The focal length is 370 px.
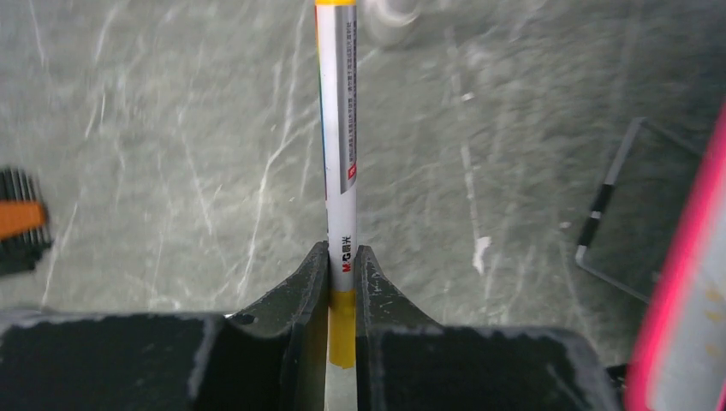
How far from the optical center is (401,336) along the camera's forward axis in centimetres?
3.3

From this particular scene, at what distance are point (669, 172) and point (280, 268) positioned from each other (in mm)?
368

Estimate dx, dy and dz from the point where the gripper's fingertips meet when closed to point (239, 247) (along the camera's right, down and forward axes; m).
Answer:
(-0.088, 0.013, 0.135)

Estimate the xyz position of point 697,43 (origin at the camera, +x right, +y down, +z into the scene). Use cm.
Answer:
(32.2, -15.8, 35.2)

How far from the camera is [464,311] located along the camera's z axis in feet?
1.02

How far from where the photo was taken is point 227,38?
285mm

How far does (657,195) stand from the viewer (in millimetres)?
342

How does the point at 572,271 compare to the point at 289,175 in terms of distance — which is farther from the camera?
the point at 572,271

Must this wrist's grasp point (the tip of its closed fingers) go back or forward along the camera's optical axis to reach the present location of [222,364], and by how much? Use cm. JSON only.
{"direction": "back", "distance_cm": 10.9}

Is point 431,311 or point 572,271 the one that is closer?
point 431,311

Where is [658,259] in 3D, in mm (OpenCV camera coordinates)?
(277, 48, 341)

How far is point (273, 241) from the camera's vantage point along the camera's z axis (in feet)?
0.94

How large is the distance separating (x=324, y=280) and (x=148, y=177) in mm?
227

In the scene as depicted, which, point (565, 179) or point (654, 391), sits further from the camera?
point (565, 179)

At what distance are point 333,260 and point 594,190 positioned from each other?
30.3cm

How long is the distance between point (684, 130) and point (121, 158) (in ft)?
1.62

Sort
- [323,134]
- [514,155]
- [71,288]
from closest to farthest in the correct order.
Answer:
[323,134] < [71,288] < [514,155]

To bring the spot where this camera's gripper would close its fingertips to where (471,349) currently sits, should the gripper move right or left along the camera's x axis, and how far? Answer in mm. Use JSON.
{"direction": "right", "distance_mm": 16}

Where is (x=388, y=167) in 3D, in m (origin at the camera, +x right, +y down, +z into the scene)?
(0.021, -0.033, 0.303)

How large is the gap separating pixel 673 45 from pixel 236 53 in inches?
15.75

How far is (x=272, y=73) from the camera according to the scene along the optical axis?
11.42 inches

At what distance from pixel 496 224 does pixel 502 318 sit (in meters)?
0.08

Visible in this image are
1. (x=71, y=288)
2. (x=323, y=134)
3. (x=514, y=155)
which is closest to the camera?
(x=323, y=134)

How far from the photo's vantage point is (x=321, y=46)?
9.7 centimetres

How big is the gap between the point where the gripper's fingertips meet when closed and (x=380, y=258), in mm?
155

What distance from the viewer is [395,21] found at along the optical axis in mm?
257

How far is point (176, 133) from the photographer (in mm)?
278
